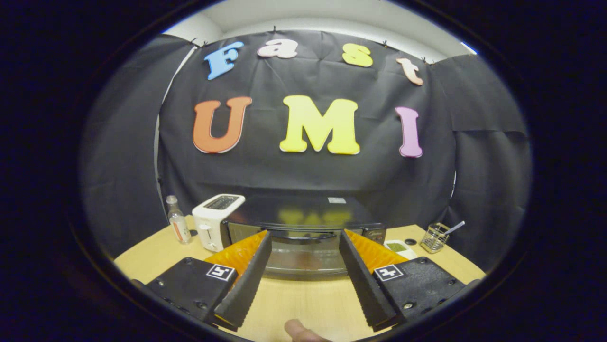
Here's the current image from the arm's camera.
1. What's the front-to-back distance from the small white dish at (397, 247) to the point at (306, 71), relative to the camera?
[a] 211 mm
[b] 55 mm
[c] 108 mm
a
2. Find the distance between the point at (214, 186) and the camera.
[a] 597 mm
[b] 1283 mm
a
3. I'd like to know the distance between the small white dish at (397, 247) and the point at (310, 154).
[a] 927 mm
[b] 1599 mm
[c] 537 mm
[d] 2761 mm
c
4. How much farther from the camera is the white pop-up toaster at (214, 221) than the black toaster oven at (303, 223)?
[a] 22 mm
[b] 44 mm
b
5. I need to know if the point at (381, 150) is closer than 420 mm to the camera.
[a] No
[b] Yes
a
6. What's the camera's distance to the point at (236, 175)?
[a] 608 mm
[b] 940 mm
a
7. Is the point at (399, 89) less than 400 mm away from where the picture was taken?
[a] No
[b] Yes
a
